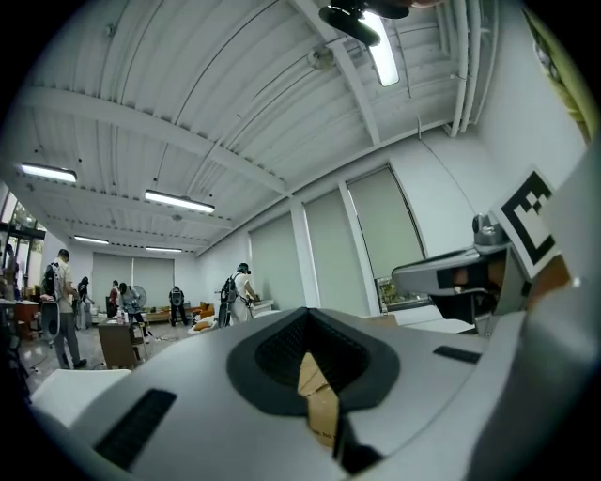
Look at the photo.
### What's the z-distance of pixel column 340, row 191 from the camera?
Around 218 centimetres.

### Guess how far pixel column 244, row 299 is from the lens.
Around 219 centimetres.

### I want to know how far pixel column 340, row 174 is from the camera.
Around 216 centimetres.

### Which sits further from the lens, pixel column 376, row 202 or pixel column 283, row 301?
Pixel column 283, row 301.

